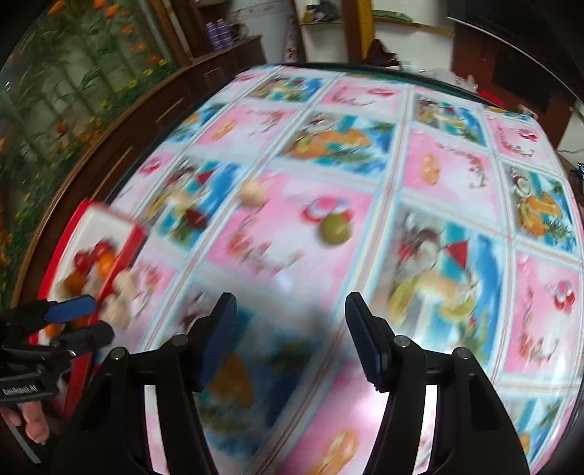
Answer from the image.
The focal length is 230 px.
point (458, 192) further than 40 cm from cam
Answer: Nope.
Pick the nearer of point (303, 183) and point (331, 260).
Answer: Point (331, 260).
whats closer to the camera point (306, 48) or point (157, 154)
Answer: Point (157, 154).
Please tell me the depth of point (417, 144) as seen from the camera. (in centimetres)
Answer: About 22.3 cm.
